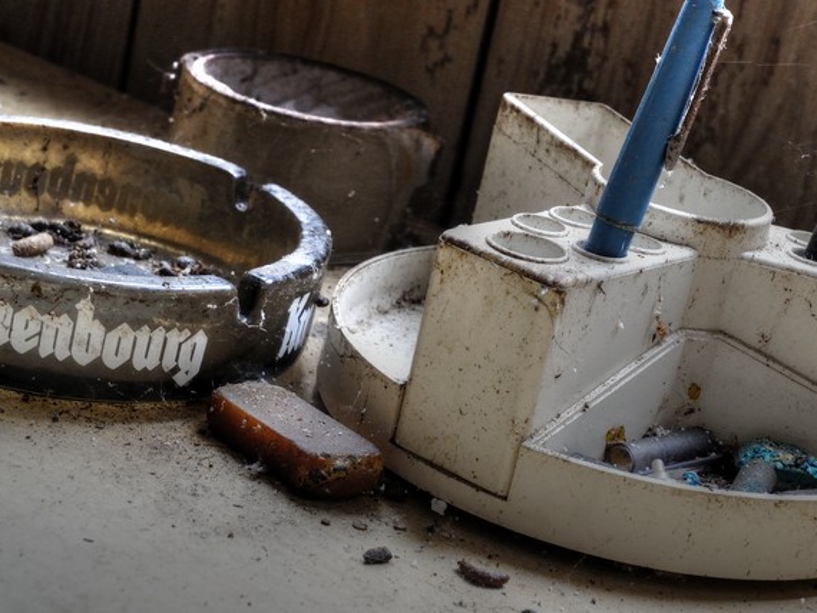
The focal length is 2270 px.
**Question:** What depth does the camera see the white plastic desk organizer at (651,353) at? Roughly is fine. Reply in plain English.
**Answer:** The depth of the white plastic desk organizer at (651,353) is 67 cm.

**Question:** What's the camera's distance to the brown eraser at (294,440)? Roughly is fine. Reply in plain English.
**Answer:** Seen from the camera, the brown eraser at (294,440) lies at a depth of 63 cm.

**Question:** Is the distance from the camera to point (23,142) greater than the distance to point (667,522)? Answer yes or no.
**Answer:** yes

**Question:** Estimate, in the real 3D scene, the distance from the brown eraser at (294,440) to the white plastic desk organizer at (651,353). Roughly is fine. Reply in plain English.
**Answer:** The brown eraser at (294,440) and the white plastic desk organizer at (651,353) are 11 cm apart.

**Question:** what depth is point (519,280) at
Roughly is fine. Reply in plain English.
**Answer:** Looking through the camera, point (519,280) is about 62 cm away.

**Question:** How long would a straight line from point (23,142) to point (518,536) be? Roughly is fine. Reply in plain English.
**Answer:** Between point (23,142) and point (518,536), the distance is 24 cm.

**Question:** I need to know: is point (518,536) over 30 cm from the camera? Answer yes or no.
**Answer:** yes

